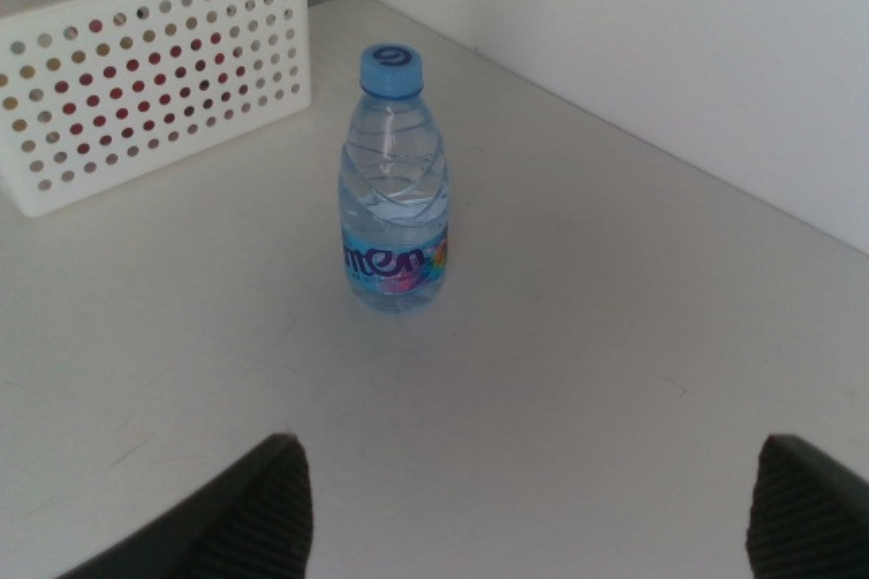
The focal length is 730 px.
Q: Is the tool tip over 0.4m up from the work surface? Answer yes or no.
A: no
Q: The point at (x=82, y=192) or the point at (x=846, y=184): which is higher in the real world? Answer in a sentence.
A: The point at (x=846, y=184) is higher.
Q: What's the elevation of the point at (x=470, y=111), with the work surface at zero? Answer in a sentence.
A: It's 0.00m up.
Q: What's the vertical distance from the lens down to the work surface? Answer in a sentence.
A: The camera is at 0.34m.
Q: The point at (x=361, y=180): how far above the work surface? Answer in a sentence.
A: Its height is 0.10m.
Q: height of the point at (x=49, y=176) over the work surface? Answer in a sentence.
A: It's 0.04m up.
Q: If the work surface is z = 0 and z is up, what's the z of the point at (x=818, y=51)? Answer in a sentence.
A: Its height is 0.13m.
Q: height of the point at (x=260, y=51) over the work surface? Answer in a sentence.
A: It's 0.07m up.
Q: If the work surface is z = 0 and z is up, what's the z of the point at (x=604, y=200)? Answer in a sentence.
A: It's 0.00m up.
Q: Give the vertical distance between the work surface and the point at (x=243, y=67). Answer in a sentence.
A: It's 0.07m up.
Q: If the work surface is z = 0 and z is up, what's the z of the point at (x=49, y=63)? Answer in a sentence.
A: It's 0.12m up.
